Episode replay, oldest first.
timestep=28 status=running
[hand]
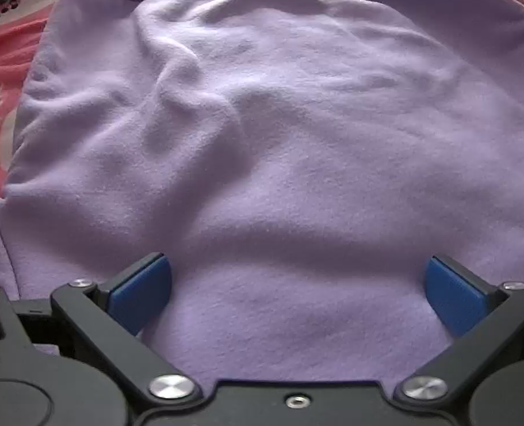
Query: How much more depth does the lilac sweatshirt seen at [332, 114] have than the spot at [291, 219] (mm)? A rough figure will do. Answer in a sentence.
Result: It's 45 mm farther away.
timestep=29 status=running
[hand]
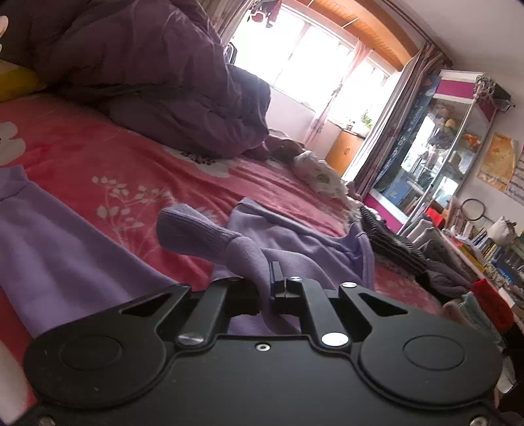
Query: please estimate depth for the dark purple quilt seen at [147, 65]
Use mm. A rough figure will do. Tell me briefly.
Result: About 446 mm from the camera.
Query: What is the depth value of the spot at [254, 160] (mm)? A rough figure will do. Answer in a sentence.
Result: The camera is 826 mm from the spot at [254, 160].
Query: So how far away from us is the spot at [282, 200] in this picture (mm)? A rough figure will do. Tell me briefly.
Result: Looks like 599 mm.
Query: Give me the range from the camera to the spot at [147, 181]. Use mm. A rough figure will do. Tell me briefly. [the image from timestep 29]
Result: Around 360 mm.
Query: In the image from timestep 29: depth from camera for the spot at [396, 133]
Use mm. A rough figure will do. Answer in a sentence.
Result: Its depth is about 2065 mm.
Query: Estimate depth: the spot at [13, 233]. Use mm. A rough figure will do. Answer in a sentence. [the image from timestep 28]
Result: It's roughly 148 mm from the lens.
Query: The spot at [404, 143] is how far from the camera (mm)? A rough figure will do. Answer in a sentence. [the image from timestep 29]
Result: The depth is 1998 mm.
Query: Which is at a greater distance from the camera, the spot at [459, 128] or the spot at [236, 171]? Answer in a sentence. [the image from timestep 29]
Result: It would be the spot at [459, 128].
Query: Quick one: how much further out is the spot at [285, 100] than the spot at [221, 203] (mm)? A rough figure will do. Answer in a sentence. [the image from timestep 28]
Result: The spot at [285, 100] sits 45 mm further back.
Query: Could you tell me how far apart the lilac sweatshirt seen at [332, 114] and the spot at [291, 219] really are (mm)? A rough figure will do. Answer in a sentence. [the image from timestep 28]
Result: The distance is about 72 mm.
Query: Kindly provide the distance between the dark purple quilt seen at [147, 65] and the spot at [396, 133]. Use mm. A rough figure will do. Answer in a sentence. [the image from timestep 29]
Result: The distance is about 2295 mm.
